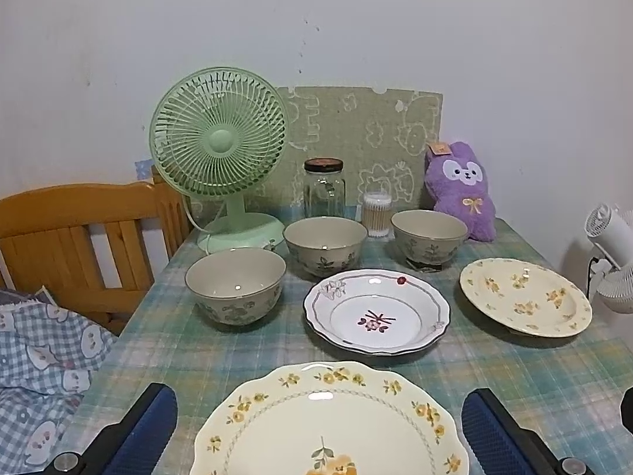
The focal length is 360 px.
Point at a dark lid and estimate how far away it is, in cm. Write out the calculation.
Location: (324, 166)
Opposite edges: (304, 165), (343, 165)
Span in pixels = 343 - 304 = 39 px
Physical span ~ 7.0 cm
Depth = focal length * physical span / span in pixels = 360 * 7.0 / 39 = 64.6 cm
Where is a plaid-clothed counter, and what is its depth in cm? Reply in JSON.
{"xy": [578, 392], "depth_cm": 31.9}
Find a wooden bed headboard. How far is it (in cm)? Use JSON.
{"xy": [62, 239], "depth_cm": 77.4}
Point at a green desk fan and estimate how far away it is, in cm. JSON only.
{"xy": [221, 151], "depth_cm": 48.5}
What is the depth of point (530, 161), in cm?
72.4
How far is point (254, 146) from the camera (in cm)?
50.0
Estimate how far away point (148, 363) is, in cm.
38.5
